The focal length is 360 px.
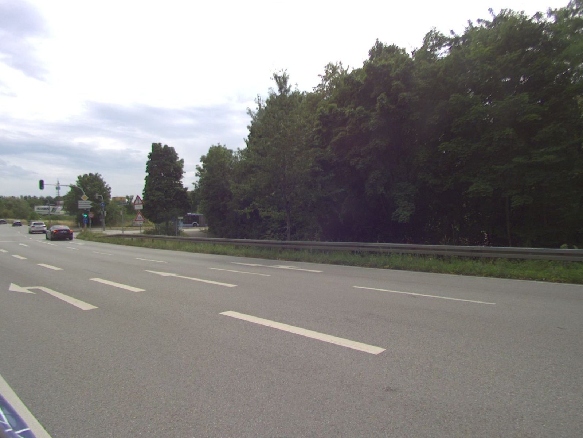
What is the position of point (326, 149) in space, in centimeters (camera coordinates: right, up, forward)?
(206, 397, 2149)

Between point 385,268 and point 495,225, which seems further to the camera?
point 495,225

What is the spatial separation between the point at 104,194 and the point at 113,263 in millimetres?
63959

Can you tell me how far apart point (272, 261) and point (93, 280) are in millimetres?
7474

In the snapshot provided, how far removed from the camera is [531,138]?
52.2 ft

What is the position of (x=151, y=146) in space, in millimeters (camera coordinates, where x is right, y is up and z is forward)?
(-16981, 8528, 43599)

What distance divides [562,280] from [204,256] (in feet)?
47.6

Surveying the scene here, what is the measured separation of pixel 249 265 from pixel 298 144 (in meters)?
6.46

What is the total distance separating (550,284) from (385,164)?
35.3 ft

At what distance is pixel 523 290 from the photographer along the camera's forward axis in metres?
8.14

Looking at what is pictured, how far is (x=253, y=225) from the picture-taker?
112 feet

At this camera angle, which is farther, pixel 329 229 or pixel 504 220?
pixel 329 229

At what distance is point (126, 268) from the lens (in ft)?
42.7

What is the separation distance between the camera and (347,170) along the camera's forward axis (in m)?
18.7

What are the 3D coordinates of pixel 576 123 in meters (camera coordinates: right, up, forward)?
(11.42, 3.70, 14.89)

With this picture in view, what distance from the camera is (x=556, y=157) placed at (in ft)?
44.5

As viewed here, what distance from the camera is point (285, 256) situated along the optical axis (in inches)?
627

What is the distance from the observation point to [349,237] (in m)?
25.1

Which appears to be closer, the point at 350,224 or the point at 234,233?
the point at 350,224

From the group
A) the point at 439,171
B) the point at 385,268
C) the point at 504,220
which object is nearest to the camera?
the point at 385,268

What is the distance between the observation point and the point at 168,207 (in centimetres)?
4253

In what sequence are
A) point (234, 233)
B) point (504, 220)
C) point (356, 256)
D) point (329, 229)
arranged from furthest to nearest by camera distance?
1. point (234, 233)
2. point (329, 229)
3. point (504, 220)
4. point (356, 256)

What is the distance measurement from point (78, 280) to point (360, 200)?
60.8 ft
